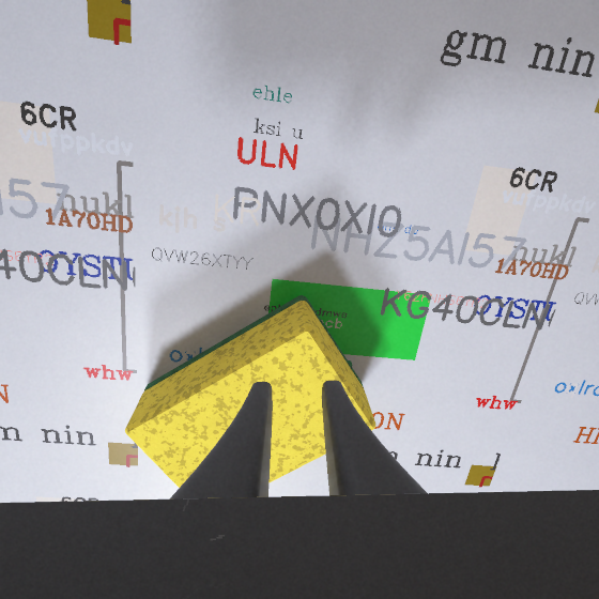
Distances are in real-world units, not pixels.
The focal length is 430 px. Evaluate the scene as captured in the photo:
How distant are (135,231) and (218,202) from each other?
4.3 cm

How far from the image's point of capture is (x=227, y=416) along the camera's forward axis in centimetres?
20.0

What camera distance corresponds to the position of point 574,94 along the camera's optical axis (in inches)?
7.56

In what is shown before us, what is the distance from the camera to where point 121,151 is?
0.191 metres

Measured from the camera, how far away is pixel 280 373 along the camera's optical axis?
0.632 feet

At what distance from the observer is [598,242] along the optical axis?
0.718 feet

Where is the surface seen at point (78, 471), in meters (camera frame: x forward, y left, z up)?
(0.256, 0.132, -0.103)

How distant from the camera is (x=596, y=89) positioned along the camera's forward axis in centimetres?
19.2

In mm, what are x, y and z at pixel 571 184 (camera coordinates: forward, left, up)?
(207, -132, 56)

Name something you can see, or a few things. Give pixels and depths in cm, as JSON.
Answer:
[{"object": "sponge", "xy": [225, 380], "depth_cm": 19.2}]

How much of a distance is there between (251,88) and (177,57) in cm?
3.3

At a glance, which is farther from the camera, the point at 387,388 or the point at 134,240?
the point at 387,388

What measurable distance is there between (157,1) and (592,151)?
0.667 feet

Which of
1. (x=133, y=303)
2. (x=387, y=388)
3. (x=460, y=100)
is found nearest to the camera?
(x=460, y=100)

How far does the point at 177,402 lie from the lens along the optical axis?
0.196m

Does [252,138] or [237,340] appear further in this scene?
[237,340]

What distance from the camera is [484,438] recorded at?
263mm

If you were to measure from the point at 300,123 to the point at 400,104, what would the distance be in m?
0.045
